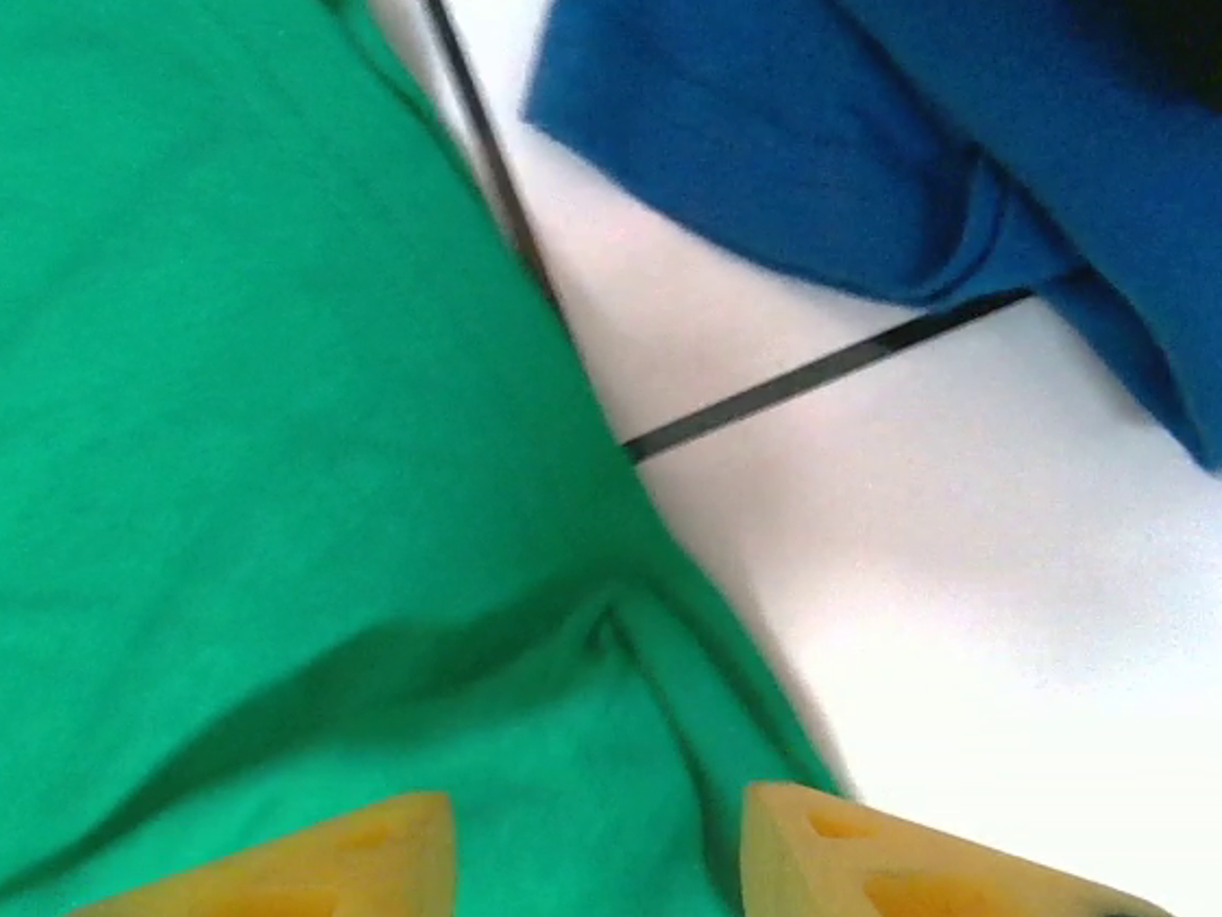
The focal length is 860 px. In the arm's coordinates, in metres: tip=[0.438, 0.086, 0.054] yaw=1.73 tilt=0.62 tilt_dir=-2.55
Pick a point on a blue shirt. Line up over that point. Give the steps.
Blue shirt: at (926, 140)
Where the gripper would land: (668, 765)
Offset right in the picture ≈ 0.041 m
Offset up in the picture ≈ 0.086 m
Picture right, in the arm's axes = (cos(yaw), sin(yaw)) = (cos(1.73), sin(1.73)) = (-0.159, 0.987)
Picture up, in the arm's axes = (-sin(yaw), cos(yaw)) = (-0.987, -0.159)
Move = offset right * picture right + offset up * picture up = 0.041 * (-0.159, 0.987) + 0.086 * (-0.987, -0.159) = (-0.091, 0.027) m
Goal = tip + move = (0.438, 0.086) + (-0.091, 0.027) = (0.347, 0.113) m
Length of the move = sqrt((-0.091)^2 + 0.027^2) = 0.095 m
Lined up already (within 0.02 m)? 0.095 >= 0.02, so no
